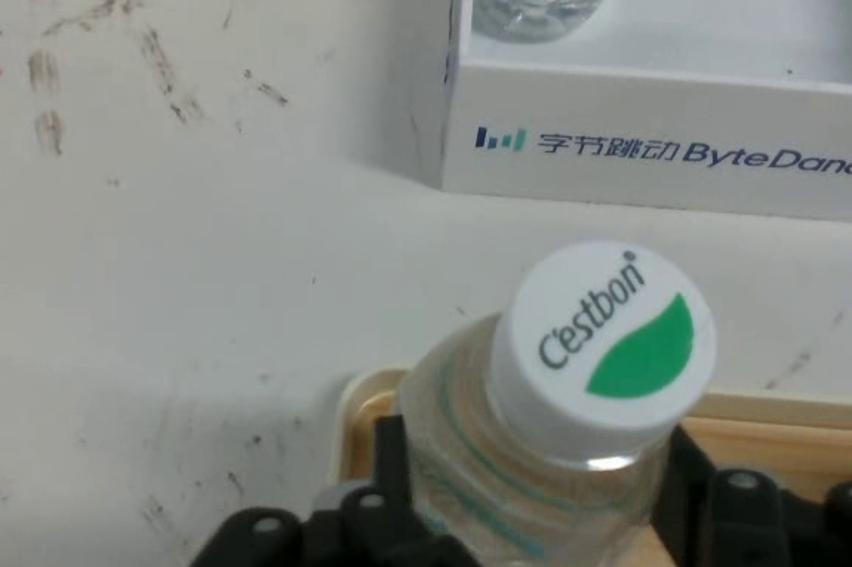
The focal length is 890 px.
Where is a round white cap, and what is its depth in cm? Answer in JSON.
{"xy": [603, 356], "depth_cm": 14.0}
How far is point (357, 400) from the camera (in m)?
0.322
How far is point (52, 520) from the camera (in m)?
0.316
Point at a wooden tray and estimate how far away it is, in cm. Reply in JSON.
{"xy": [794, 437], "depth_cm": 32.9}
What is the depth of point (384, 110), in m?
0.373
